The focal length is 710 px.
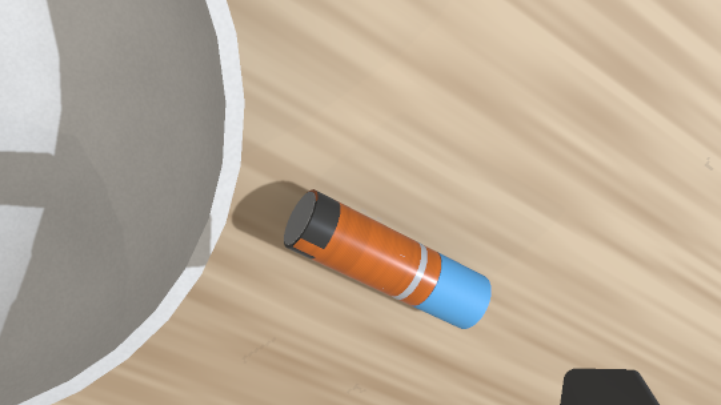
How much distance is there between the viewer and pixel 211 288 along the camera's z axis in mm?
168

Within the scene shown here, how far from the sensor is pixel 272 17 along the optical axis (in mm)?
145

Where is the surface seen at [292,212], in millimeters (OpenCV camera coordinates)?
(-15, 2, 162)

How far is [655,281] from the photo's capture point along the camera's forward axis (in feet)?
0.632

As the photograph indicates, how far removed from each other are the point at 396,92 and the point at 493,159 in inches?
1.17

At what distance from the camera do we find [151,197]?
0.139 metres

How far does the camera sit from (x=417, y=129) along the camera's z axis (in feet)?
0.528

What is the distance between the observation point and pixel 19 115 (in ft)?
0.457

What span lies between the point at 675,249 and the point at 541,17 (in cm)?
7.7

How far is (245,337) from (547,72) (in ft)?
0.314

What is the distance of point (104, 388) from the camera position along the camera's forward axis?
0.173m

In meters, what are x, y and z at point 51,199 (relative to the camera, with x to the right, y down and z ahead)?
(-0.063, -0.001, 0.146)

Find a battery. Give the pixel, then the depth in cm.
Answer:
[387,260], 15.7 cm

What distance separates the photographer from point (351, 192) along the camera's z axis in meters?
0.164

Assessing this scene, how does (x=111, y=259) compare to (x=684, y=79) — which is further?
(x=684, y=79)
